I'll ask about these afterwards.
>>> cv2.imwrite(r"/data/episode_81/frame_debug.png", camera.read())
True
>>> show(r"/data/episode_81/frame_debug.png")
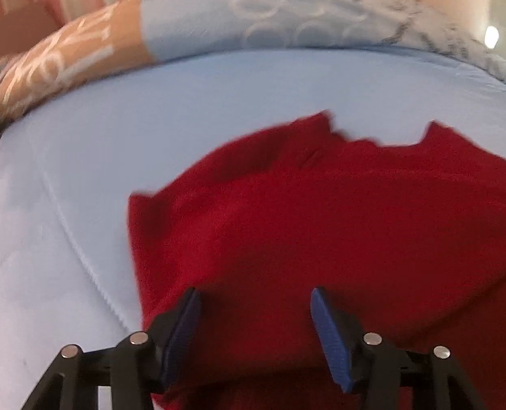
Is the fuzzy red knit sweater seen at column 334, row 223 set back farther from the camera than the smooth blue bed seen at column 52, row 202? no
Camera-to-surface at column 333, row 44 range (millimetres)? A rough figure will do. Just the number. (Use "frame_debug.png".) 427
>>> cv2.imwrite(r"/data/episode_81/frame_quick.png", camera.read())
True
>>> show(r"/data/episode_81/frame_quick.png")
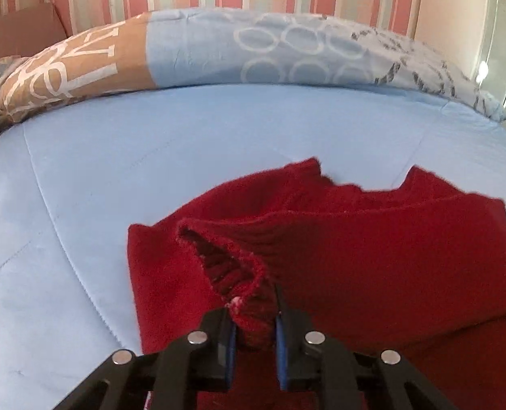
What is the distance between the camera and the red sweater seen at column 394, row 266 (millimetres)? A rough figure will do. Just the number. 141
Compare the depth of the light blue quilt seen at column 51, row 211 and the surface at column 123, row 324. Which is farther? light blue quilt seen at column 51, row 211
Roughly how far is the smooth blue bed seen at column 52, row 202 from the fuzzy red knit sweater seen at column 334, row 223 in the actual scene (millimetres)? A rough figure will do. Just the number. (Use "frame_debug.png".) 281
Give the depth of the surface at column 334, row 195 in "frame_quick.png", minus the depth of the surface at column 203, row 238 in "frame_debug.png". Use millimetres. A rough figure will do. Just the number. 74
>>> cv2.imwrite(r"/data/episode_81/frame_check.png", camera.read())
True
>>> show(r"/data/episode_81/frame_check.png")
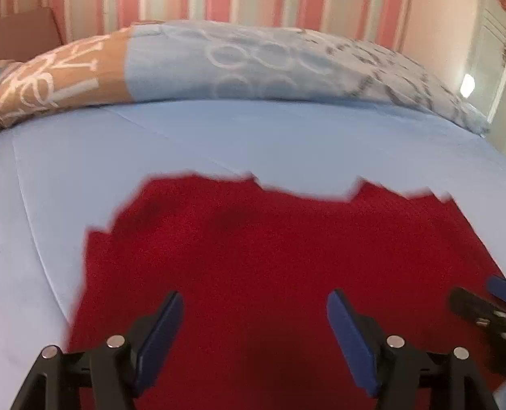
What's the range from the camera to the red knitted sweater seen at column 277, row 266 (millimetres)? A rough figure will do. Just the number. 176
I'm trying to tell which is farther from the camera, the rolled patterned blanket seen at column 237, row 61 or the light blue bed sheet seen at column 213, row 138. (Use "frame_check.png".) rolled patterned blanket
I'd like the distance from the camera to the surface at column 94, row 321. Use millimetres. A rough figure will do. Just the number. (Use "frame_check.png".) 124
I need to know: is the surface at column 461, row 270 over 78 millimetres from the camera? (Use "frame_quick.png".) yes
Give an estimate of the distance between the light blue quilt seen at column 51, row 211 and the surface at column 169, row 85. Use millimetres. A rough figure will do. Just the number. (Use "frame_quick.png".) 366
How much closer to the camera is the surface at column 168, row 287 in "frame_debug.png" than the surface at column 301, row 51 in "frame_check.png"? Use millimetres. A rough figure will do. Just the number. 367
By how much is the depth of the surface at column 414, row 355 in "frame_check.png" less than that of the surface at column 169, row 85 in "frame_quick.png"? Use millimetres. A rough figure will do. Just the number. 415
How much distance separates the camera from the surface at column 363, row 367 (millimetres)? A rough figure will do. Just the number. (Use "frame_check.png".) 64
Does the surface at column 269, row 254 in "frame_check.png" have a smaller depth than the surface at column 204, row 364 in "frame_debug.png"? no
